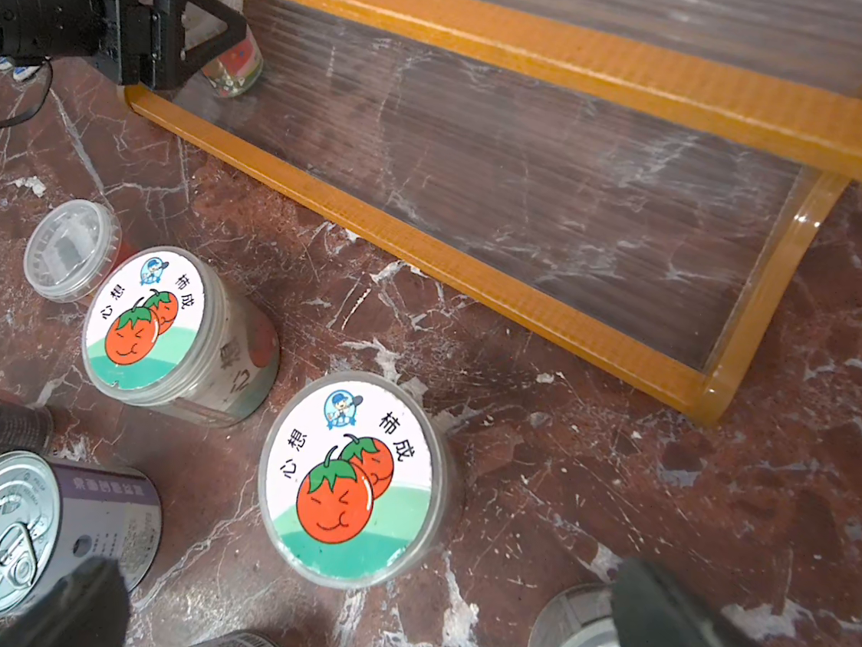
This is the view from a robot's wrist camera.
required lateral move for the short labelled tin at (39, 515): left
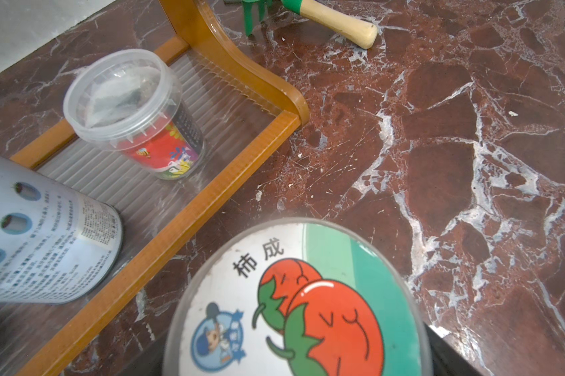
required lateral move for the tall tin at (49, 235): left
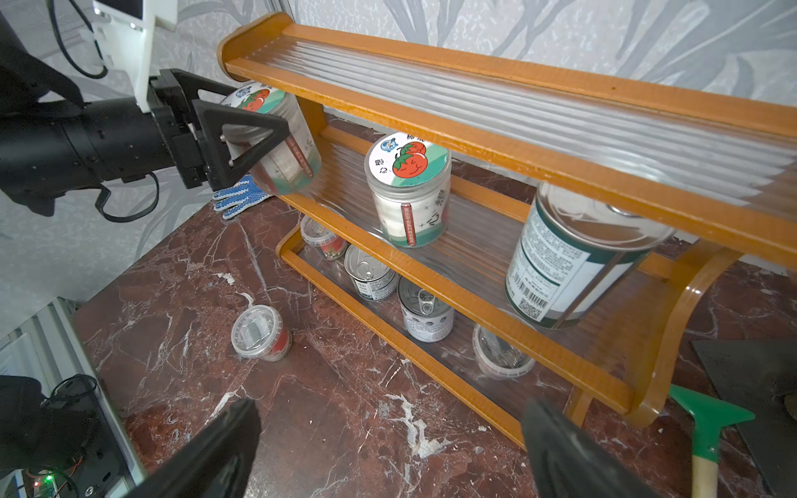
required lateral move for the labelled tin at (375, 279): left
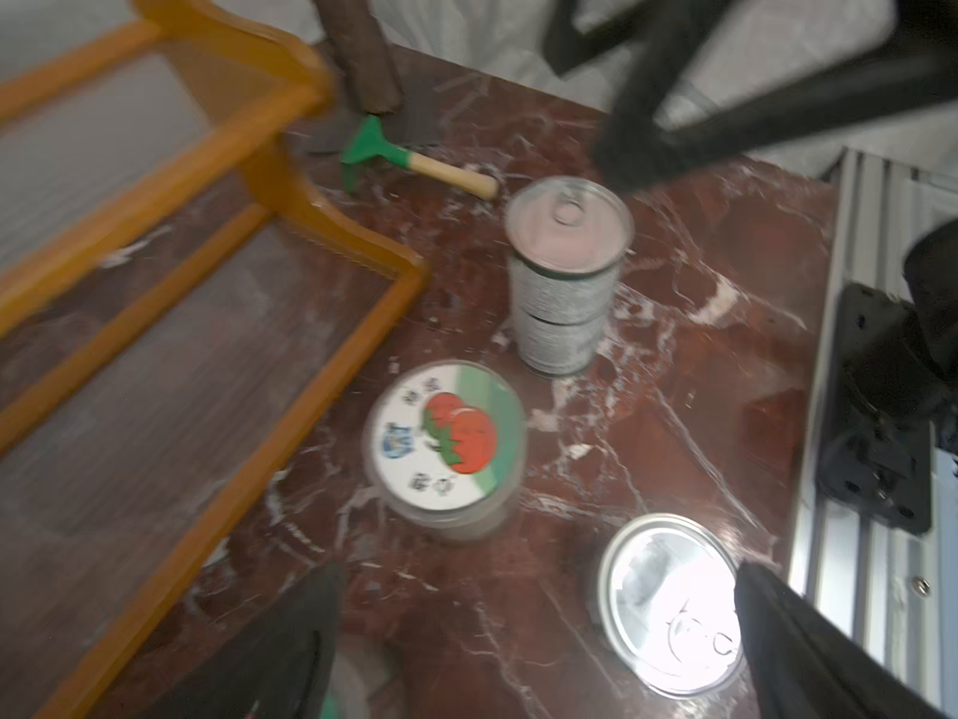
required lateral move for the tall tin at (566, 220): right
